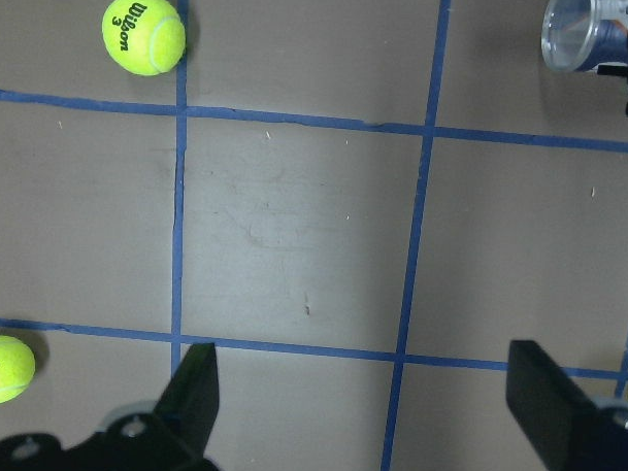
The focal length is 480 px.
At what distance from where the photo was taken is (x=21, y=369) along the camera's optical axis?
488 mm

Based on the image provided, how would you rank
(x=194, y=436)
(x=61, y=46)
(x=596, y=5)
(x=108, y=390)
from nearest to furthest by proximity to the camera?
(x=194, y=436) < (x=596, y=5) < (x=61, y=46) < (x=108, y=390)

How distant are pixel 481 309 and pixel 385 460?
0.203 metres

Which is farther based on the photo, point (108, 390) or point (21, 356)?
point (108, 390)

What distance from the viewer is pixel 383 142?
1.519 feet

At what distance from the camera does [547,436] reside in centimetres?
11.7

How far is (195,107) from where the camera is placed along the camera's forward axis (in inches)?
18.24

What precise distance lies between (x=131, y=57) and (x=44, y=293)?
26.8 centimetres

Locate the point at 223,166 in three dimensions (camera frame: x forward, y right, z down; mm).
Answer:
(474, -89, -68)

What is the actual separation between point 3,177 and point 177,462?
50.1 cm

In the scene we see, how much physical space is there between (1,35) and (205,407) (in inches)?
18.86

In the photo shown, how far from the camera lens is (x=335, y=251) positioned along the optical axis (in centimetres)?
48.8

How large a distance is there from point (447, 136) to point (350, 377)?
0.270 m

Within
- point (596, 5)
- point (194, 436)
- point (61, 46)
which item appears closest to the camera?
point (194, 436)

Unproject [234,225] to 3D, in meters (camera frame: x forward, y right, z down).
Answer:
(0.487, -0.080, -0.010)

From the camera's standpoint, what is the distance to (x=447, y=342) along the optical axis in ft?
1.655

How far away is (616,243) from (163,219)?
45.4cm

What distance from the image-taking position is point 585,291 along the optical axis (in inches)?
19.15

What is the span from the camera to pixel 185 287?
1.651 feet

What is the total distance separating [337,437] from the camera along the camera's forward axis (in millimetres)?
534

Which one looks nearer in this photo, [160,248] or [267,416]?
[160,248]

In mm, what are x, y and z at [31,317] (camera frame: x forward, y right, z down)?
(518, -299, 87)

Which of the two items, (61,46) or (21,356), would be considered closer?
(61,46)
